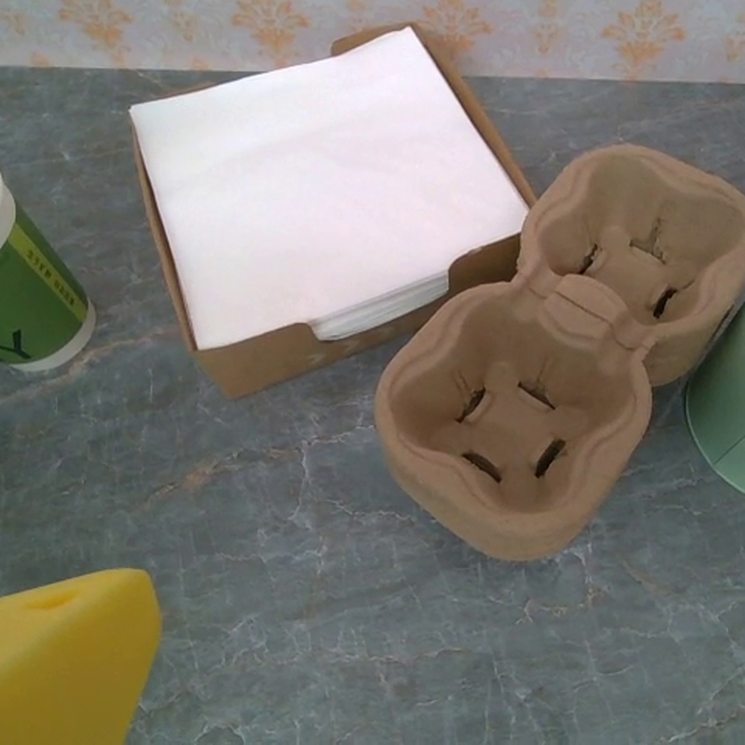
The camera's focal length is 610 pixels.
how far forward must the claw go to be level with the brown pulp cup carrier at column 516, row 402
0.194 meters

Sideways distance, fingertips to the brown pulp cup carrier?
Right 0.030 meters

